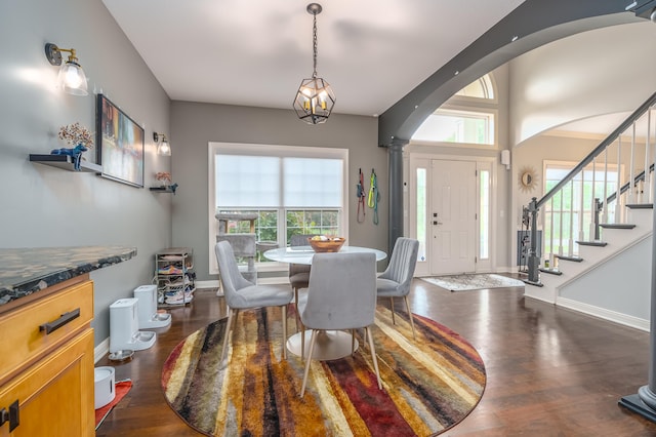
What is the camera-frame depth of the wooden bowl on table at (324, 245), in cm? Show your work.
Opposite edges: (308, 241), (345, 241)
True size parallel to the image plane: about 28.9 cm
Size in the image = 345 - 308 = 37 px
Focal length: about 320 px
Depth = focal length * true size / size in the image = 320 * 28.9 / 37 = 249.9 cm
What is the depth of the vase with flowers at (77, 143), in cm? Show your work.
Opposite edges: (91, 133), (73, 167)
True size parallel to the image plane: about 23.4 cm
Size in the image = sqrt((91 - 73)^2 + (167 - 133)^2) = 38 px
Depth = focal length * true size / size in the image = 320 * 23.4 / 38 = 197.1 cm
